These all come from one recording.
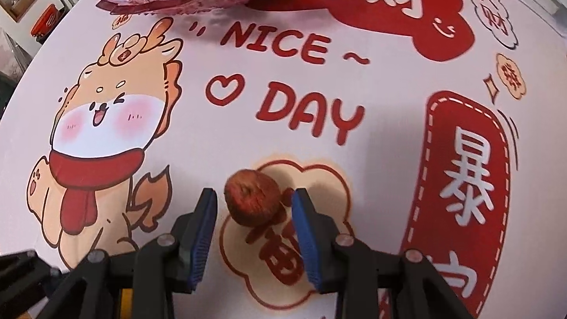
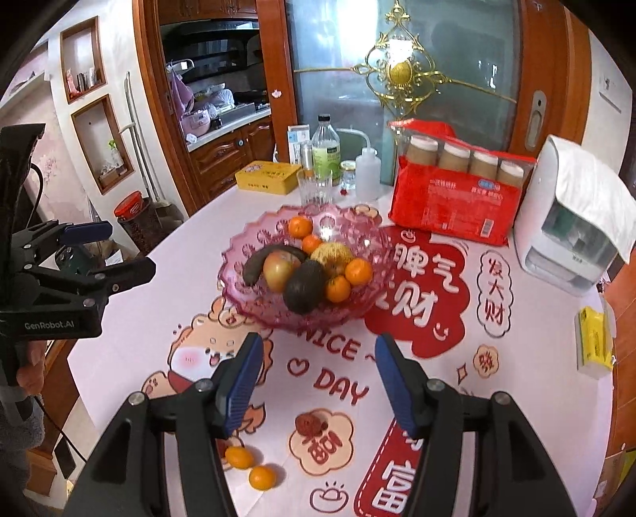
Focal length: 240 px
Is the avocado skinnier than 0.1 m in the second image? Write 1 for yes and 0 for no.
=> 1
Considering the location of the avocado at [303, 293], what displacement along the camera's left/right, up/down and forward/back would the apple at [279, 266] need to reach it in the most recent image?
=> Right: 0.038 m, then down: 0.038 m, then back: 0.030 m.
